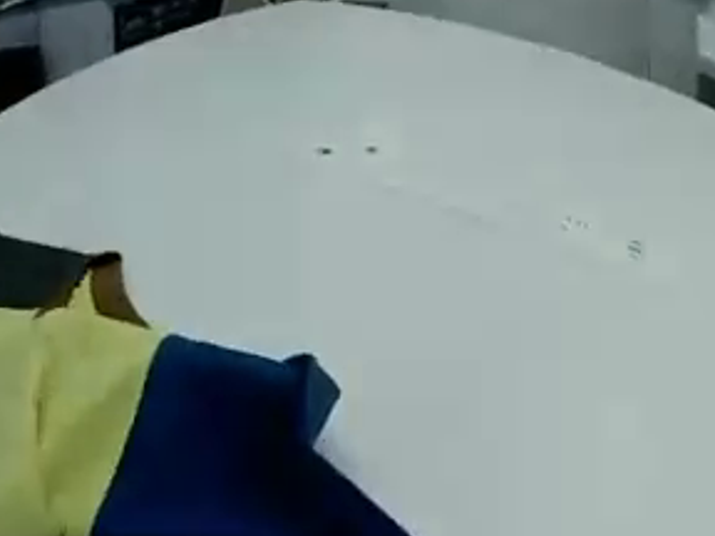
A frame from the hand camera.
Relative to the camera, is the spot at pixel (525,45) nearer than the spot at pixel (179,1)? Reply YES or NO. YES
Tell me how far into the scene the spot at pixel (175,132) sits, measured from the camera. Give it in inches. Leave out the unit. 16.5
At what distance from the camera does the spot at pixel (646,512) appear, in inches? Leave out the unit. 6.4
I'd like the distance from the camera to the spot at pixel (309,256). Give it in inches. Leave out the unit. 11.1
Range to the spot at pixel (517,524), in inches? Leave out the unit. 6.4
